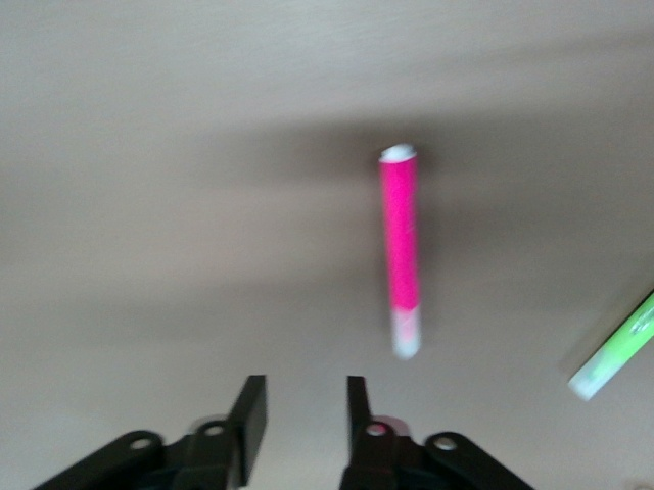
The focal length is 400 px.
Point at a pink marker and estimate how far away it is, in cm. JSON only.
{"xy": [399, 160], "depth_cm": 20.2}
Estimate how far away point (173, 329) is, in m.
0.267
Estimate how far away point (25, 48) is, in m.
0.196
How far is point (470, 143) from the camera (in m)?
0.207
